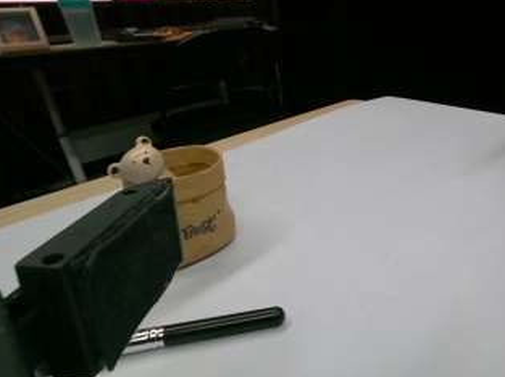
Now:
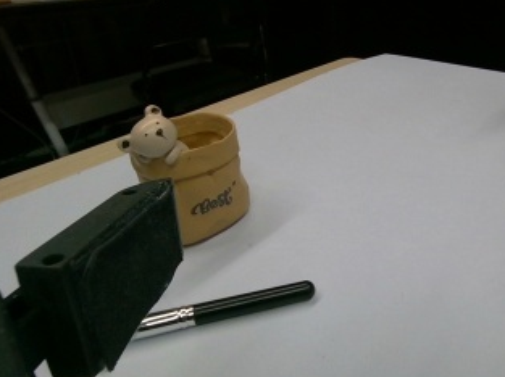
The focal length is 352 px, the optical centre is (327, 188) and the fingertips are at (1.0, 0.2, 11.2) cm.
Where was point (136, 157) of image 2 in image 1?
[125, 183]
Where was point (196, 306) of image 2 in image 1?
[166, 328]
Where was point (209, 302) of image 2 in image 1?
[179, 324]
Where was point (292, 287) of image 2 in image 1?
[261, 313]
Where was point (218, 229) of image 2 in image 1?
[201, 256]
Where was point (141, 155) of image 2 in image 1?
[128, 181]
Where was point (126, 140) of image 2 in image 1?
[116, 167]
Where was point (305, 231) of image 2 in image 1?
[286, 259]
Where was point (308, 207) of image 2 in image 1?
[294, 235]
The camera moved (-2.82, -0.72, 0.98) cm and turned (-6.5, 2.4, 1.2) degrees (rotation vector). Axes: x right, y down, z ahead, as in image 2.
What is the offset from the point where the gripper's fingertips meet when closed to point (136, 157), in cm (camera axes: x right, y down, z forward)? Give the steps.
In image 1: (125, 183)
Lens distortion: small
With the camera's turn undone = (125, 183) rotated by (6.5, -2.4, -1.2) degrees = (103, 147)
Parallax in x = 103 − 136 = -33 px
Pixels from centre = 103 − 327 = -224 px
Depth = (focal length × move right − pixels from centre × move ahead) / parallax = (352 × (-2.82) − (-224) × 0.98) / (-33) = (-992.64 − (-219.52)) / (-33) = -773.12 / (-33) = 23.4 cm
Right of the camera = (x − centre x) × depth / focal length = (136 − 327) × 23.4 / 352 = -12.7 cm
Down from the camera = (y − centre y) × depth / focal length = (157 − 188) × 23.4 / 352 = -2.1 cm
Offset = (right, down, depth) − fingertips = (-12.7, -2.1, 23.4) − (1.0, 0.2, 11.2) = (-13.7, -2.3, 12.2) cm
Would closing now pinch that exact spot? no
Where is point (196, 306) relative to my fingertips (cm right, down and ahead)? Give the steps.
In image 1: (166, 328)
Lens distortion: small
With the camera's turn undone = (166, 328) rotated by (6.5, -2.4, -1.2) degrees = (157, 289)
Parallax in x = 157 − 196 = -39 px
Pixels from centre = 157 − 327 = -170 px
Depth = (focal length × move right − pixels from centre × move ahead) / parallax = (352 × (-2.82) − (-170) × 0.98) / (-39) = (-992.64 − (-166.6)) / (-39) = -826.04 / (-39) = 21.2 cm
Right of the camera = (x − centre x) × depth / focal length = (196 − 327) × 21.2 / 352 = -7.9 cm
Down from the camera = (y − centre y) × depth / focal length = (306 − 188) × 21.2 / 352 = 7.1 cm
Offset = (right, down, depth) − fingertips = (-7.9, 7.1, 21.2) − (1.0, 0.2, 11.2) = (-8.9, 6.9, 10.0) cm
Would closing now pinch that exact spot? no
